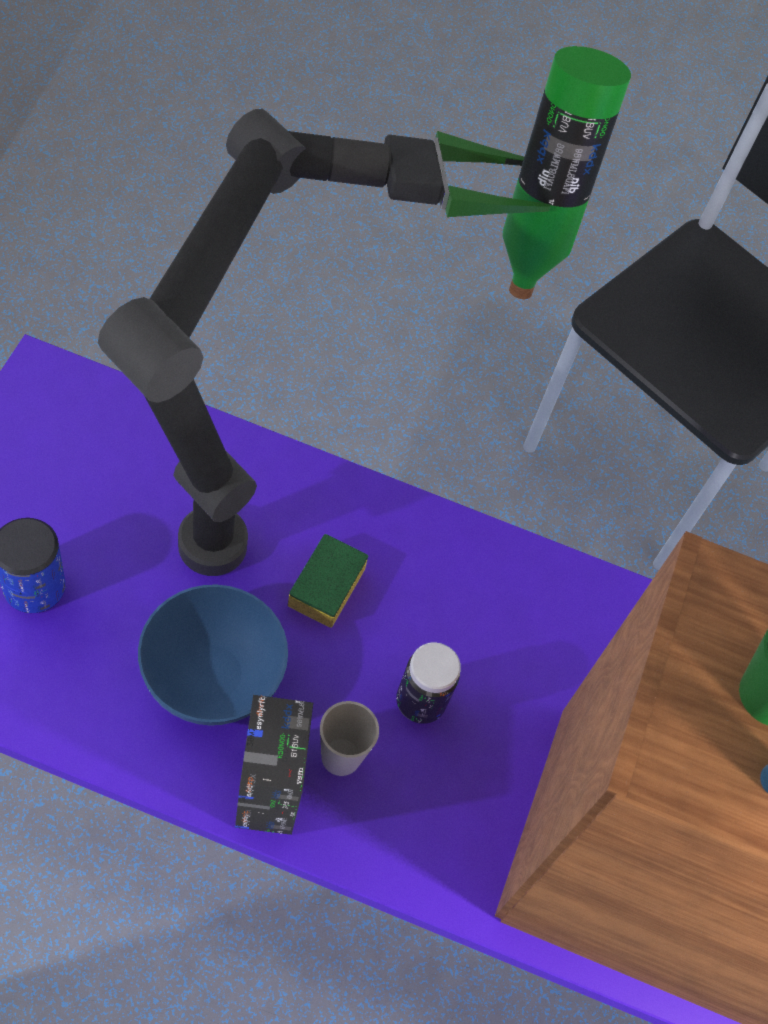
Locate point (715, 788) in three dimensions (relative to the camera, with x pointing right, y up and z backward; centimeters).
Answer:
(27.5, -22.9, -109.9)

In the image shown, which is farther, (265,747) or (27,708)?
(27,708)

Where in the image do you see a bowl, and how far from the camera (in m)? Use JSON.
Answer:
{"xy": [212, 654], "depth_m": 1.587}

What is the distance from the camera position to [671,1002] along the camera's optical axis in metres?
1.461

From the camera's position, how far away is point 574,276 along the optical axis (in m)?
3.170

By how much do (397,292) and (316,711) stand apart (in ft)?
5.517

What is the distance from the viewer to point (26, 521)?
4.999 feet

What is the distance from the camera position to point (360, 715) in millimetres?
1499

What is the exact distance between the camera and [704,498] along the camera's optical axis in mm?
2542

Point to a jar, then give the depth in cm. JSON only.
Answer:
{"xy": [428, 683], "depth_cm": 148.8}

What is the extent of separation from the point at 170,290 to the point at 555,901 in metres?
0.719

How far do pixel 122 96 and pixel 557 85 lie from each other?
6.762ft

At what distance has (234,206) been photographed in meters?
1.371

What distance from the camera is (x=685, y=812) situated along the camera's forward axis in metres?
1.085

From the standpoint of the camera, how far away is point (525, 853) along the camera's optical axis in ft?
4.702

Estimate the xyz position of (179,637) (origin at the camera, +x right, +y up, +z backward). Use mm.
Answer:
(-244, -149, -1580)

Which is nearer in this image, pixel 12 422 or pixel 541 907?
pixel 541 907

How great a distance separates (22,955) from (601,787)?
149.1 cm

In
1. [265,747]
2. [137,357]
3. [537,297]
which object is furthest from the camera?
[537,297]
